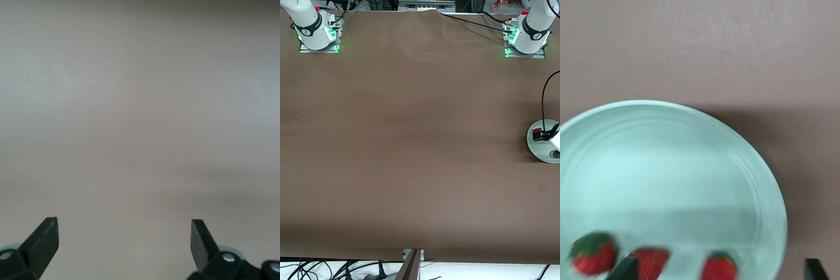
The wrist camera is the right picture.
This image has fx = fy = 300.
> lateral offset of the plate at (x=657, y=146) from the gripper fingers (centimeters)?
From here, 5 centimeters to the left.
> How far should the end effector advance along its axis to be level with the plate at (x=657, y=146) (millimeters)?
Looks like 74 millimeters.
